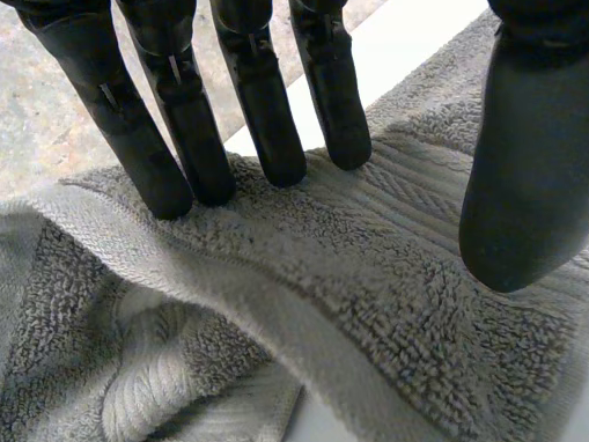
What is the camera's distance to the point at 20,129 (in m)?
0.58

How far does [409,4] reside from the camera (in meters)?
0.70

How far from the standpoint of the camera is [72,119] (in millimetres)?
603

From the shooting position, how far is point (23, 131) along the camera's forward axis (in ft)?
1.91

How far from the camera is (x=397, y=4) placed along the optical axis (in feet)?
2.41

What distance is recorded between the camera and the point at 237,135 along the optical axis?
0.67 metres

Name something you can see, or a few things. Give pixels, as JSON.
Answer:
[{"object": "towel", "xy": [403, 307]}]

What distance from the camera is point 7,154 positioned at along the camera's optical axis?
0.58 m

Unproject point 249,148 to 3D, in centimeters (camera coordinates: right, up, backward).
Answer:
(-5.8, 9.3, -59.7)

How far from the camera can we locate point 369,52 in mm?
633
